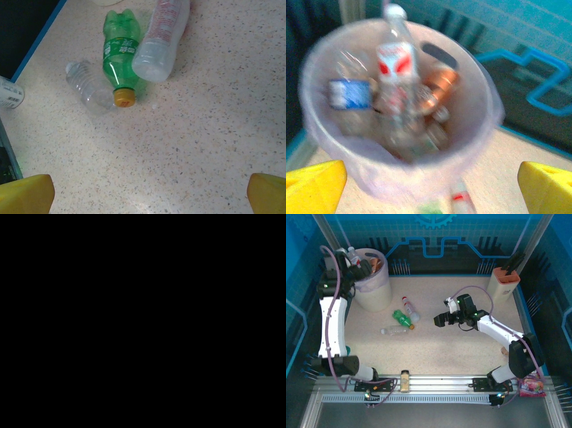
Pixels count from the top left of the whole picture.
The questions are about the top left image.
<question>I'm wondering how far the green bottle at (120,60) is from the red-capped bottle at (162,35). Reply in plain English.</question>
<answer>The distance is about 68mm.</answer>
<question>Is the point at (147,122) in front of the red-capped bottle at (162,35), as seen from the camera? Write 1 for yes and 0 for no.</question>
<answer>0</answer>
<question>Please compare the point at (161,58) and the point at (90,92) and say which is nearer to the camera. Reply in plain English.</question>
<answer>Should be the point at (161,58).</answer>
